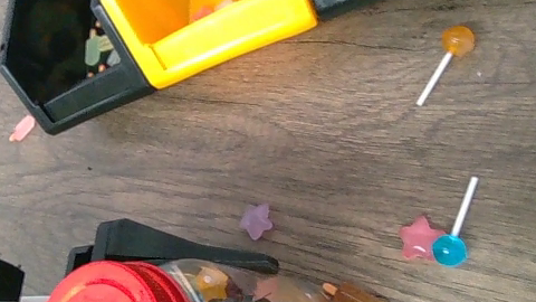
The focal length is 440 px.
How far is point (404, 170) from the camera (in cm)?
22.0
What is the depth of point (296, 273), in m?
0.238
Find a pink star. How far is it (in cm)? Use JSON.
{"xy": [419, 236], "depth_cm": 20.6}
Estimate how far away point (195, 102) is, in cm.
31.7
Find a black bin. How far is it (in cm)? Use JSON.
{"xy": [77, 94], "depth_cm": 32.9}
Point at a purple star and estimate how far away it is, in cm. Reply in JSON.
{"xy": [256, 222], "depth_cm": 25.7}
